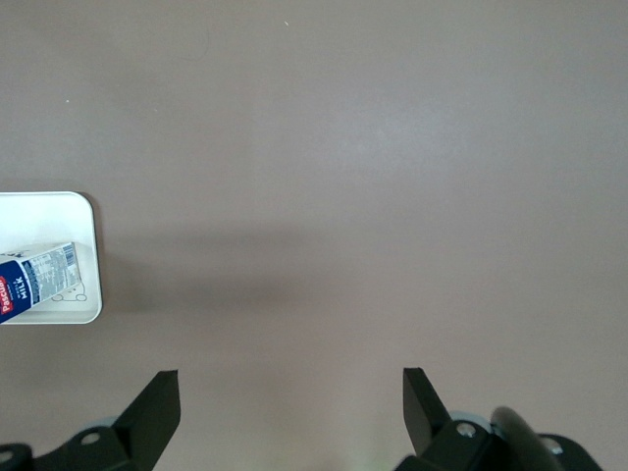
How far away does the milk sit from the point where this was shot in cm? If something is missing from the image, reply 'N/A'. 53.0
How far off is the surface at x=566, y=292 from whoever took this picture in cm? 61.4
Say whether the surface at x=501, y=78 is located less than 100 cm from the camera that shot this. Yes.
